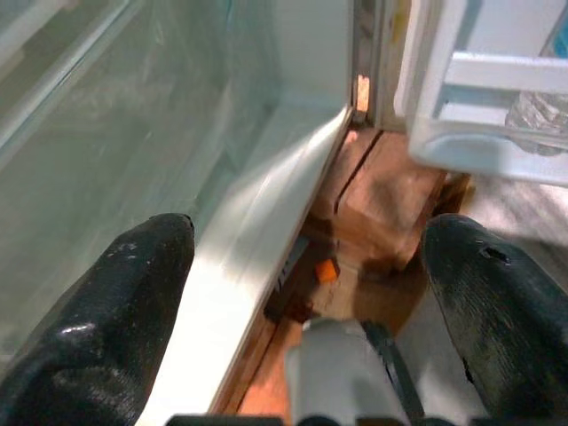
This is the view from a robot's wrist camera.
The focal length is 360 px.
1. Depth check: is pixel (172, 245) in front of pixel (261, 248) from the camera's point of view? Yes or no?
yes
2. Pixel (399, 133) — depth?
about 460 millimeters
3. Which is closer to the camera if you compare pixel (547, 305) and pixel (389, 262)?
pixel (547, 305)
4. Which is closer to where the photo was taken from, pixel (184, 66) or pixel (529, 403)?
pixel (529, 403)
